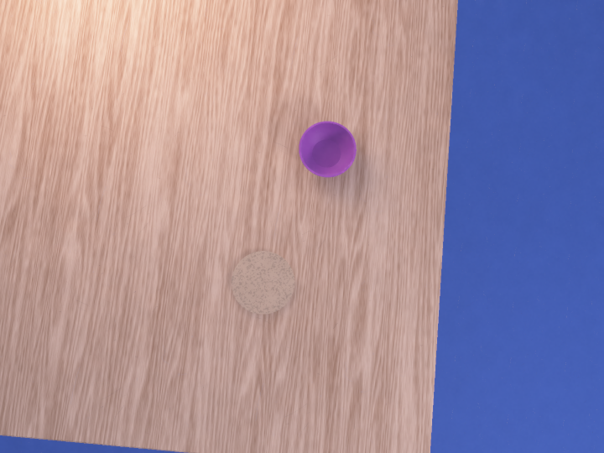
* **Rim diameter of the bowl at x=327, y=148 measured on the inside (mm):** 88
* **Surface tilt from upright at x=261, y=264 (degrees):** 90
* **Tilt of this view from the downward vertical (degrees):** 8
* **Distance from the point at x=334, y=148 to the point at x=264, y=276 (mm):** 243
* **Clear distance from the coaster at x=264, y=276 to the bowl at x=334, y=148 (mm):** 144
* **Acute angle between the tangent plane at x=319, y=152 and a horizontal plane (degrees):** 0
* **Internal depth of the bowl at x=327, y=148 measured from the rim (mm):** 29
